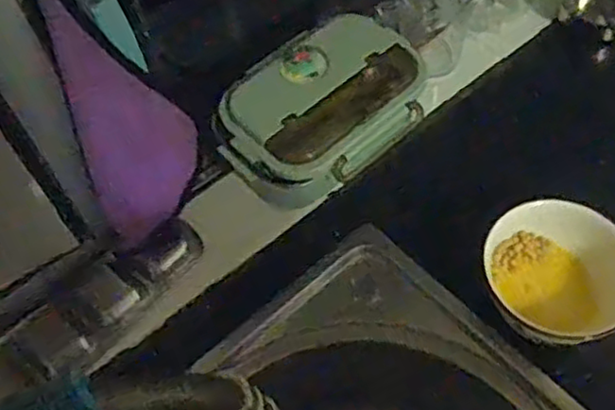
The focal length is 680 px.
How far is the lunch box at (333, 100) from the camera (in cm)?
72.7
